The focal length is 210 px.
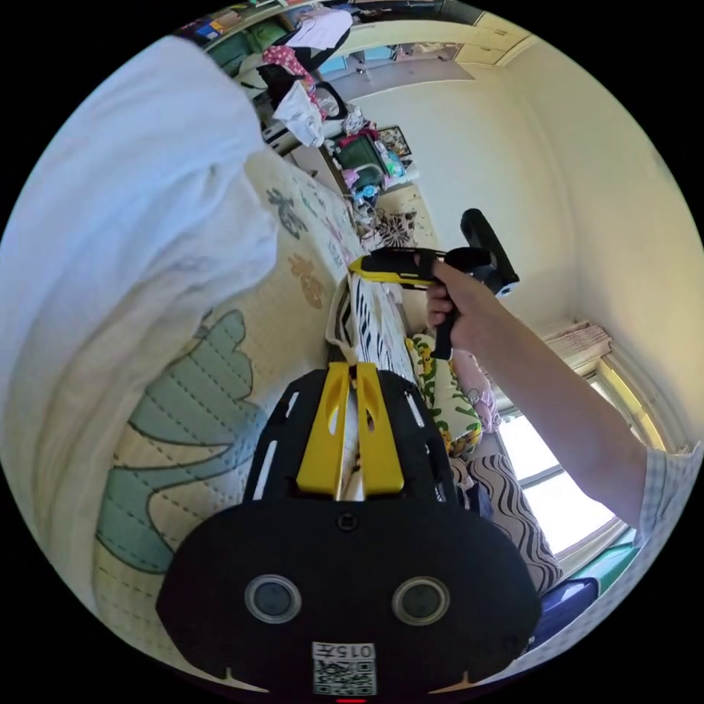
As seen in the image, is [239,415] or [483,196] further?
[483,196]

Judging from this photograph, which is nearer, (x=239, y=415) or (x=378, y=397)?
(x=378, y=397)

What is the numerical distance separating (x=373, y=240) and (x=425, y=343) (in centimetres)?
91.1

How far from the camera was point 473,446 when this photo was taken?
1.344 meters

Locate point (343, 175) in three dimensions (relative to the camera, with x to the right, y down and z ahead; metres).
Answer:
(-0.074, -1.425, 1.339)

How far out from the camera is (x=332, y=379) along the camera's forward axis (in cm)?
10.9

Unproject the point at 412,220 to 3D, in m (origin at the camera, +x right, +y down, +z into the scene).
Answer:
(0.555, -1.223, 1.686)

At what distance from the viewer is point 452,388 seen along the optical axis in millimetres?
1410

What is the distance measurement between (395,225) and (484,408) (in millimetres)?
1659

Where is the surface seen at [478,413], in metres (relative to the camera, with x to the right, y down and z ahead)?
(0.952, 0.460, 1.372)

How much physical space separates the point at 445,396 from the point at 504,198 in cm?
222.4

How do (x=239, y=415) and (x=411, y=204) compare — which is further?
(x=411, y=204)

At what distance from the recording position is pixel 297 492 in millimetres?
60

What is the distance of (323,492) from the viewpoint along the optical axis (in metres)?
0.059

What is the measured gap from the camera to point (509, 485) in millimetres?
977

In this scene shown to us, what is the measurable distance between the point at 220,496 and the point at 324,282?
0.324 m

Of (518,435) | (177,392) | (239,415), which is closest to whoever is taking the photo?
(177,392)

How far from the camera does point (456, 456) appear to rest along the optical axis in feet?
4.640

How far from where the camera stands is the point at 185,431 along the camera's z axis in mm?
91

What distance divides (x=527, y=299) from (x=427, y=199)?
67.48 inches

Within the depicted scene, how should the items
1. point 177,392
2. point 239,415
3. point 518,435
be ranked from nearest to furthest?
point 177,392, point 239,415, point 518,435

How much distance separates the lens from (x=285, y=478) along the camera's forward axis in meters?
0.061

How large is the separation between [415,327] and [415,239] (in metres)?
0.935
